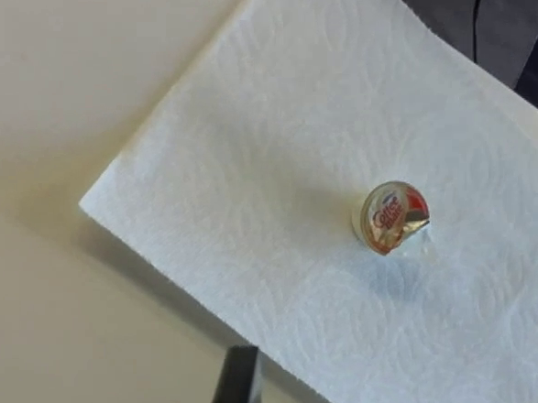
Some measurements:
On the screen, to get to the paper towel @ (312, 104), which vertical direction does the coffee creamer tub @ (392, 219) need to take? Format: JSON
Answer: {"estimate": "up"}
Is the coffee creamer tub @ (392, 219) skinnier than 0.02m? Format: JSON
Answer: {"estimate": false}
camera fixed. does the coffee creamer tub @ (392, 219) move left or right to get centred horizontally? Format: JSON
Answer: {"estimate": "left"}
